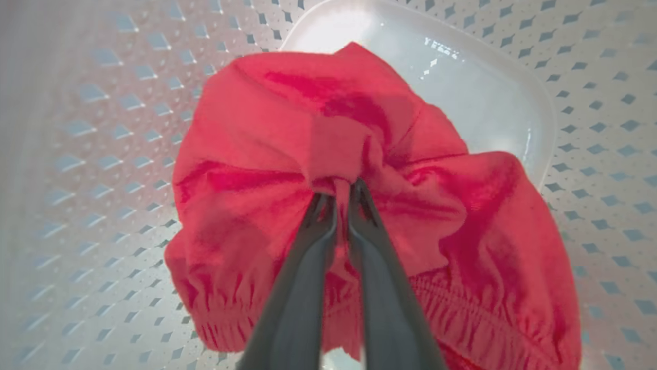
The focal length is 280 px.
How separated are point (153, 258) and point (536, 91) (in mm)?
232

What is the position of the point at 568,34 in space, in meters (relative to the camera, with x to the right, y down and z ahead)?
(0.113, -0.071, 0.120)

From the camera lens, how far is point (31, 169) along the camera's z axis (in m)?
0.077

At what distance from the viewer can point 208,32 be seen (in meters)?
0.108

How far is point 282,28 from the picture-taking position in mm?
147

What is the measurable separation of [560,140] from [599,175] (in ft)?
0.103

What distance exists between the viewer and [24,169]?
0.248ft

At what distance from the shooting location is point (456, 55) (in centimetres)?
16.6

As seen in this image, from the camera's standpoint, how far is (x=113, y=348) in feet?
0.421

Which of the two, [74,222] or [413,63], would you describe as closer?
[74,222]

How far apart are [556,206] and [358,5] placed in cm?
16.6

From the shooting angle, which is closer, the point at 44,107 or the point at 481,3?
the point at 44,107

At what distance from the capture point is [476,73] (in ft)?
0.549

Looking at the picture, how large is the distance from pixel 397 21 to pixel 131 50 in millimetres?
139

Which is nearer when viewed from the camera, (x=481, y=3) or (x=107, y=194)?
(x=107, y=194)

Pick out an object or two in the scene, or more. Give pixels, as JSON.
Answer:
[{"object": "plain red elastic-waist shorts", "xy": [267, 123]}]

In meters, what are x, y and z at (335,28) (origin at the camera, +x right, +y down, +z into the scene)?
(0.004, -0.096, 0.166)

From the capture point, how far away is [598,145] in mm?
139
